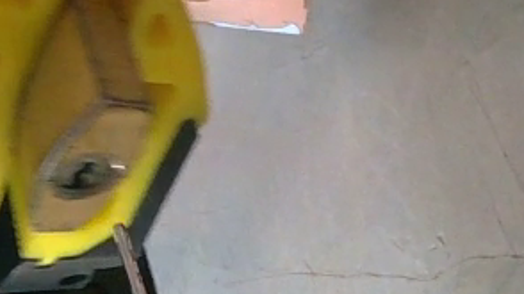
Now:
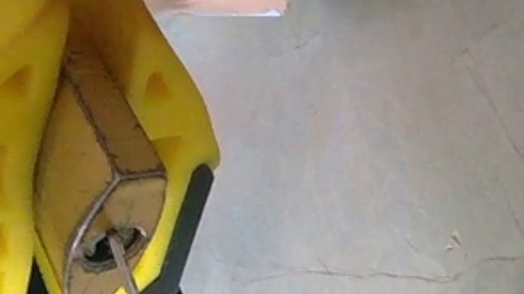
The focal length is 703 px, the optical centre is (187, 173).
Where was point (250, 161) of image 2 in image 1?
[245, 166]
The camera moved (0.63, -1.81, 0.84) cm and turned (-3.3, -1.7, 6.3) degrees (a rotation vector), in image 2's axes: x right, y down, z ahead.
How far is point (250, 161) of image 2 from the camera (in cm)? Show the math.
Same point in image 1: (245, 166)
Lens distortion: small
With the camera's turn undone = (245, 166) rotated by (3.3, 1.7, -6.3) degrees = (263, 118)
Shift in y = 118 - 161 = -43 px
Pixels from centre = 118 - 173 = -55 px
Depth = (focal length * move down - pixels from centre * move ahead) / shift = (703 * (-1.81) - (-55) * 0.84) / (-43) = (-1272.43 - (-46.2)) / (-43) = -1226.23 / (-43) = 28.5 cm
